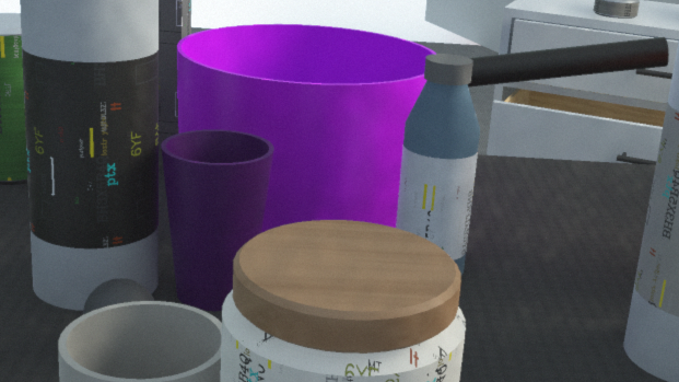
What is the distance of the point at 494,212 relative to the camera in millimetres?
793

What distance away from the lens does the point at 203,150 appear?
62.6 centimetres

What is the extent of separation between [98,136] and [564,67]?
359 millimetres

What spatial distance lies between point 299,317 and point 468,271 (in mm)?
381

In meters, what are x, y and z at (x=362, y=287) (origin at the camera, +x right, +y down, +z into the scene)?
(0.008, 0.032, 0.332)

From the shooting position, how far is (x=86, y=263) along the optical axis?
0.590 meters

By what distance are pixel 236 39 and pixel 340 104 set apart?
0.190m

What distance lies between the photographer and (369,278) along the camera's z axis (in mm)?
339

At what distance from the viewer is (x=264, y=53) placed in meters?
0.857

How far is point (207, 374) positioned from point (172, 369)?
59 mm

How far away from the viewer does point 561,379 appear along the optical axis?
56.0cm

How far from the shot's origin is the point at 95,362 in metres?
0.422

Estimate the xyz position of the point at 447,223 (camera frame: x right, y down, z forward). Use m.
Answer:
(0.070, 0.021, 0.653)

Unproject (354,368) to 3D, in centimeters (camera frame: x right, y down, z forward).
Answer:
(0.5, 5.6, 31.9)

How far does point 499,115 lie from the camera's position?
1.917 metres

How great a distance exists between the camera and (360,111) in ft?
2.261
